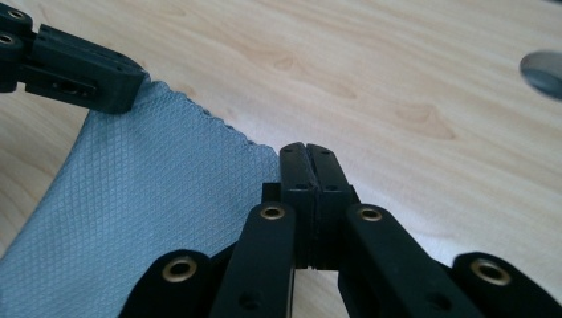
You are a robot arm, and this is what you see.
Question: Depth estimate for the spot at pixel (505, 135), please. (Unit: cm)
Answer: The spot at pixel (505, 135) sits about 17.9 cm away.

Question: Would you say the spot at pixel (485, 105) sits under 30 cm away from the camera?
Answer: Yep.

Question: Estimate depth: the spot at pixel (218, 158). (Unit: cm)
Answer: 13.6 cm, roughly.

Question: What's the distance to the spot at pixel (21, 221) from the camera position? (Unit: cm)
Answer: Close to 16.2 cm.

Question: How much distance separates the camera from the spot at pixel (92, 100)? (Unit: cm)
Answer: I'd estimate 12.8 cm.

